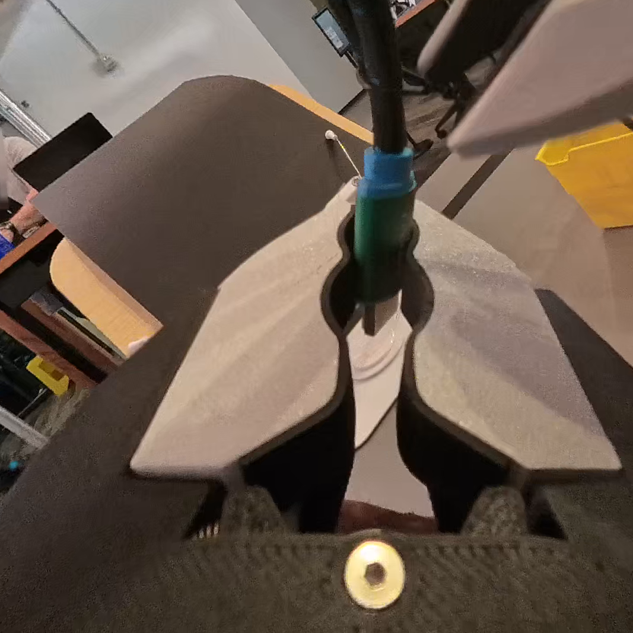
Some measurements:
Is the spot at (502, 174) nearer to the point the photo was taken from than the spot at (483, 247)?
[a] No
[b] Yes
a
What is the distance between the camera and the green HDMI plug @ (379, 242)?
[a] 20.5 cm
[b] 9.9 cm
b
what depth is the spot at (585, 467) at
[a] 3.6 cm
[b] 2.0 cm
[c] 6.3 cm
c
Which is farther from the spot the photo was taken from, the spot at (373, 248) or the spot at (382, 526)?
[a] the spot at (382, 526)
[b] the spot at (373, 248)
a
